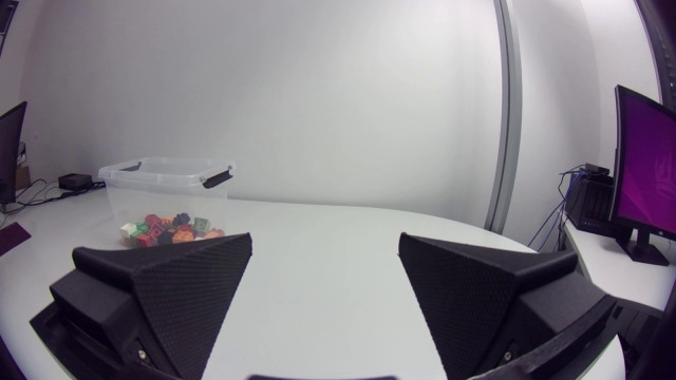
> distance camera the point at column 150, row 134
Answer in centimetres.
approximately 74.8 centimetres
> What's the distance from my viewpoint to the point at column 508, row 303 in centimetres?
approximately 3.8 centimetres
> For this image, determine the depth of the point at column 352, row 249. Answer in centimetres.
approximately 50.6 centimetres
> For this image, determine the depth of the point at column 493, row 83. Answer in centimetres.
approximately 73.6 centimetres
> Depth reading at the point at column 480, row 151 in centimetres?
approximately 79.3 centimetres
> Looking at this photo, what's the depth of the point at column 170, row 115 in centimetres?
approximately 73.7 centimetres
